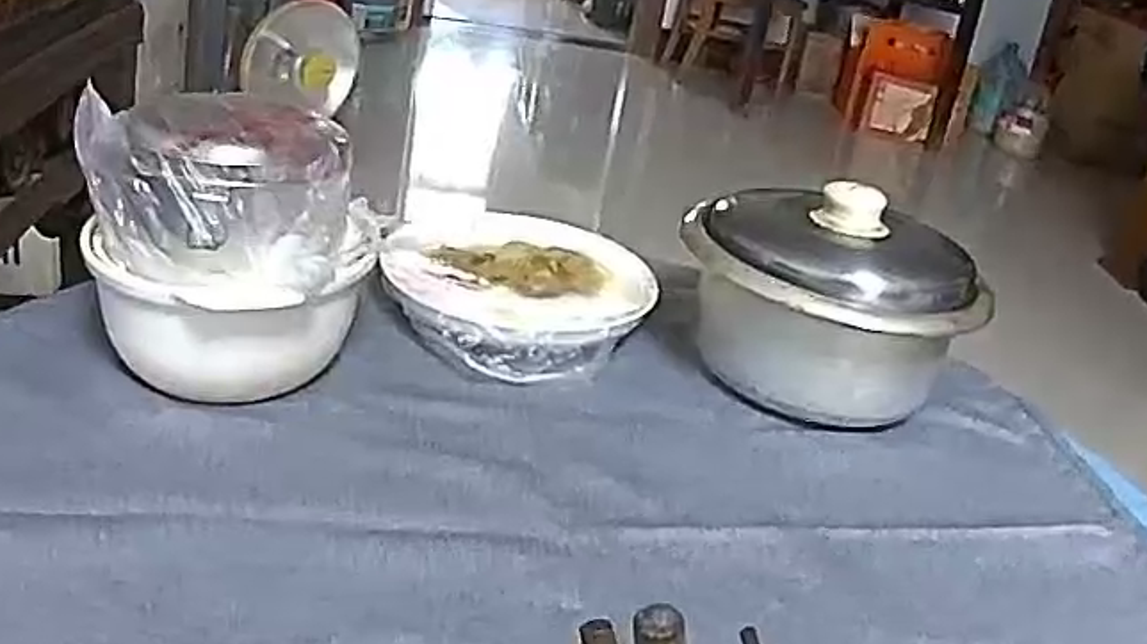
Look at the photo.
**Question:** In terms of width, is the pot at (836, 301) larger than 8 cm?
**Answer:** yes

**Question:** left or right: which way does the white bowl at (193, 349) go to reach the pot at (836, 301)?
**Answer:** right

